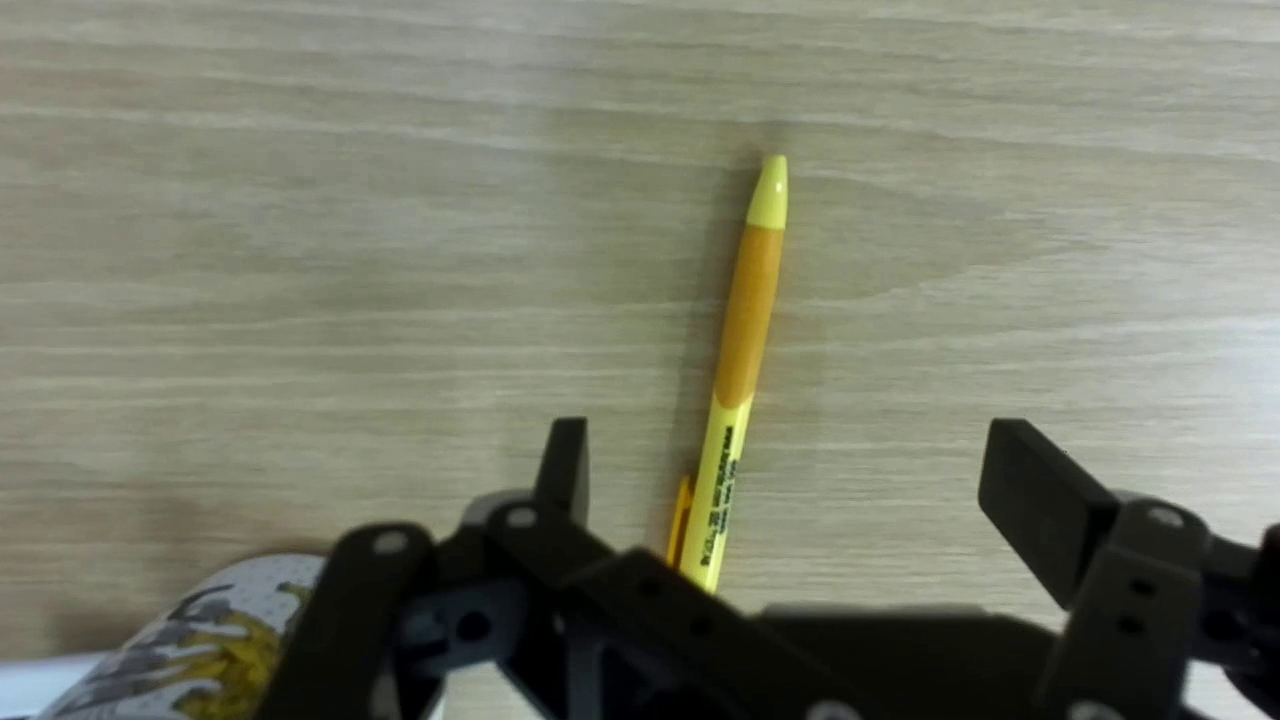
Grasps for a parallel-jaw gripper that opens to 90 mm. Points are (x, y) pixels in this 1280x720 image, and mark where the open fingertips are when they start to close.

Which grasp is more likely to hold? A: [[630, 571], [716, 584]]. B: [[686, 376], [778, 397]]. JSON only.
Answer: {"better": "B", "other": "slips"}

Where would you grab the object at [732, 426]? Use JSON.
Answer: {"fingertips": [[669, 365], [797, 383]]}

